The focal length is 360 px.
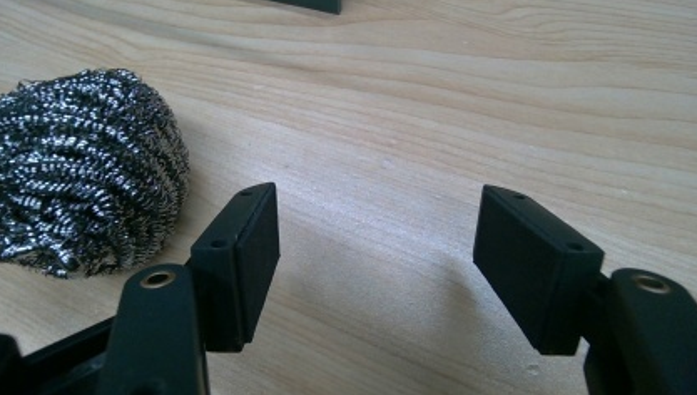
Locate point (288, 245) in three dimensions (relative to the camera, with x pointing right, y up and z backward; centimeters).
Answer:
(-2.0, -1.6, -12.0)

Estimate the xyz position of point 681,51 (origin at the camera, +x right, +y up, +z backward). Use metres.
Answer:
(0.145, 0.064, -0.159)

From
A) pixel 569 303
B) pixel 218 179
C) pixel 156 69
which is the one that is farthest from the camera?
pixel 156 69

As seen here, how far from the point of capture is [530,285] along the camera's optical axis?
0.247 feet

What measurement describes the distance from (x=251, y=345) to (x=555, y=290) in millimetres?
80

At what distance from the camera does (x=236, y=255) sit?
66mm

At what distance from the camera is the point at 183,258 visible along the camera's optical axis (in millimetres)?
118

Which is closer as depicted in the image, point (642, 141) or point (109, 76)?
point (109, 76)

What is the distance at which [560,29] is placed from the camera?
6.64 inches

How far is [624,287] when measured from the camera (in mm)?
62

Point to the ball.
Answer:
(82,168)

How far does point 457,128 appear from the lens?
142mm

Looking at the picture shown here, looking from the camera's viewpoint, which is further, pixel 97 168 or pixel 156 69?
pixel 156 69

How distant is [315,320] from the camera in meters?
0.11

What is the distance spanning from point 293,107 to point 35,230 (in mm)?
95

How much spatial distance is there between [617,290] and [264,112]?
0.424 ft

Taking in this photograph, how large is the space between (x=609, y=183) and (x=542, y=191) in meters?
0.02

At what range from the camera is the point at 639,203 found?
12.3 centimetres
